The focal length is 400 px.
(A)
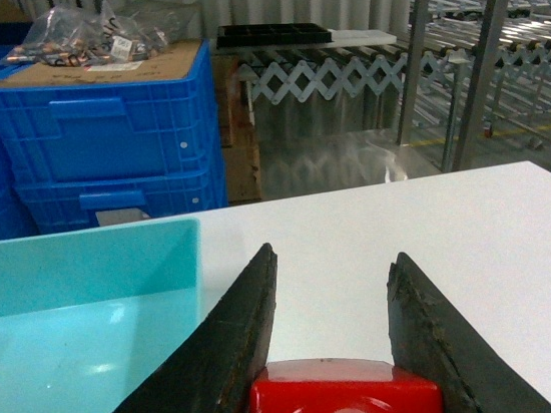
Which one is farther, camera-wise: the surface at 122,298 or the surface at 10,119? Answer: surface at 10,119
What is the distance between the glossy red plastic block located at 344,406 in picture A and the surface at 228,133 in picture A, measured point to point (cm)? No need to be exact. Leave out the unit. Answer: 107
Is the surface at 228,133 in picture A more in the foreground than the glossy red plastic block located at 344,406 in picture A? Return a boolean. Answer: false
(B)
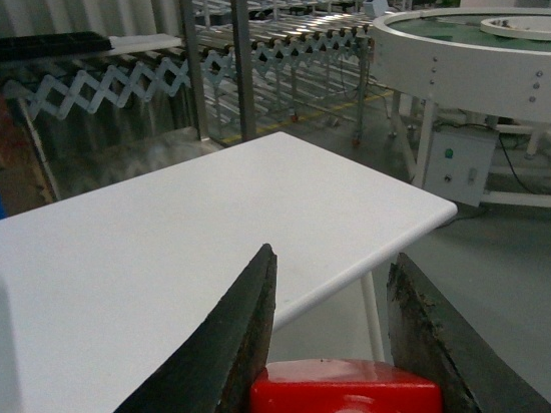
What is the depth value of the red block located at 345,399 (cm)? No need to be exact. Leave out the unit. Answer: 7
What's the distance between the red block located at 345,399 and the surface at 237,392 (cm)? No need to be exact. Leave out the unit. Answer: 2
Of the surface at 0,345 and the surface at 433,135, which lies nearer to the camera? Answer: surface at 0,345
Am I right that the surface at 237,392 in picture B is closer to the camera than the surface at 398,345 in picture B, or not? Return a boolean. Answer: true
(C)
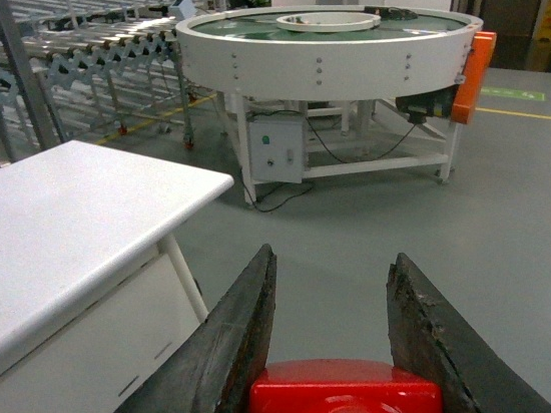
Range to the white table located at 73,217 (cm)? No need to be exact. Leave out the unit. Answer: 69
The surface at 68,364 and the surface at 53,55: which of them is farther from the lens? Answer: surface at 53,55
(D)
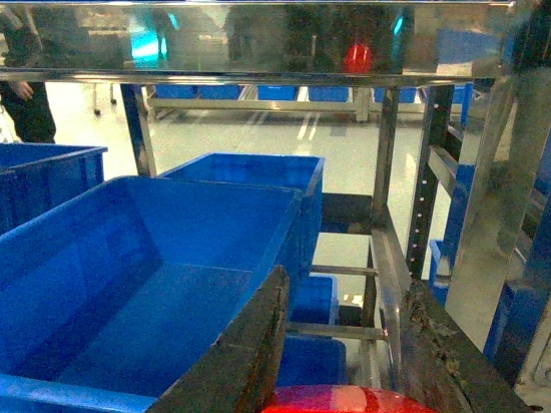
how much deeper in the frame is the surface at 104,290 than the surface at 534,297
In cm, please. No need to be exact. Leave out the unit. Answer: 32
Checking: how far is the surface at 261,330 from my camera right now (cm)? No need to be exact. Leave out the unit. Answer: 8
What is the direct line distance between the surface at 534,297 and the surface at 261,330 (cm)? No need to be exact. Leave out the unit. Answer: 35
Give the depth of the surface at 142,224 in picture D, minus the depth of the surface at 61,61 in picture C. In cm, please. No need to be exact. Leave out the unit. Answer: -117
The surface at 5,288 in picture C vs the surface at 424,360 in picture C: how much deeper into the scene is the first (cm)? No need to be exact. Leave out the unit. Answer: 48
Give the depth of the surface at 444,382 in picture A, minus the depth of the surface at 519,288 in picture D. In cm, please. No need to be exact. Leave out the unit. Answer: -29
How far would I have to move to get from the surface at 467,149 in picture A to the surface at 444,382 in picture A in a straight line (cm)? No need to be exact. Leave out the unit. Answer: 121
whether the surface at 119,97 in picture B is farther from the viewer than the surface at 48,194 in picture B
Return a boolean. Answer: true
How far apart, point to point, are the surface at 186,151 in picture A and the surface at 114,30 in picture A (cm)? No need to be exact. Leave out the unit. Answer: 32
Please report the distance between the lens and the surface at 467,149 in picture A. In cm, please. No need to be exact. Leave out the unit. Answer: 113
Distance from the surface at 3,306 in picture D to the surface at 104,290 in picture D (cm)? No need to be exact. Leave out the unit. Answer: 18
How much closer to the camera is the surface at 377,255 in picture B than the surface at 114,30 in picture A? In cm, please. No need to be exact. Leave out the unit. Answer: 24
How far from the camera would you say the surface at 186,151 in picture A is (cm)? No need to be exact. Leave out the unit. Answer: 68
